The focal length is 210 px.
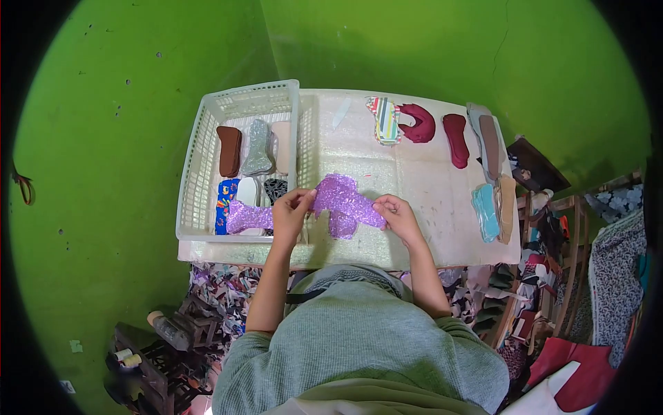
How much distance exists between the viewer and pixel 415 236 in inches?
15.13

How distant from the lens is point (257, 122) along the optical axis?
1.881 feet

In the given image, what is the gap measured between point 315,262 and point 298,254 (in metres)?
0.052

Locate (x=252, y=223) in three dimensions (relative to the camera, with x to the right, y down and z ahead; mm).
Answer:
(-219, 47, 522)

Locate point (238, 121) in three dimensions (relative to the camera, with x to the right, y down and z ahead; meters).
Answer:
(-0.335, -0.284, 0.628)

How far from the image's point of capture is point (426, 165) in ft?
2.024

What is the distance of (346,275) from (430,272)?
0.563ft

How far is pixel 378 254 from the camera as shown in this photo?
55.7 cm

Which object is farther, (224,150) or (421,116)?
(421,116)

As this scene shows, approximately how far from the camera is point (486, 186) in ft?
1.867

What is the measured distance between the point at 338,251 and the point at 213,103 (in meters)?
0.589

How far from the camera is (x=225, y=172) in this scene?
0.545 meters

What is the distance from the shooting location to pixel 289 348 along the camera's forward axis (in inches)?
7.91

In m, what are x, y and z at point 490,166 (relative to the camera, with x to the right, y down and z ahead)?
(0.547, -0.136, 0.603)

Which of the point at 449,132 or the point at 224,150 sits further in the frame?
the point at 449,132

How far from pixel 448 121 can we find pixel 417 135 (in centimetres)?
14.0

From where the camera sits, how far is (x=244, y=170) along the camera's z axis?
554 millimetres

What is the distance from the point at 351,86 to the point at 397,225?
3.450 feet

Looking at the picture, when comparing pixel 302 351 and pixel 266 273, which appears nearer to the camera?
pixel 302 351

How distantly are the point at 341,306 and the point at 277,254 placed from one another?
0.148 m

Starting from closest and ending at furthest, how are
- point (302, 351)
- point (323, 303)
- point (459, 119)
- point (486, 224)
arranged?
point (302, 351), point (323, 303), point (486, 224), point (459, 119)

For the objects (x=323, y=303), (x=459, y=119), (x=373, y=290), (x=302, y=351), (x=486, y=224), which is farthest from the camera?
(x=459, y=119)

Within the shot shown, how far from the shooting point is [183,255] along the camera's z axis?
52.0cm
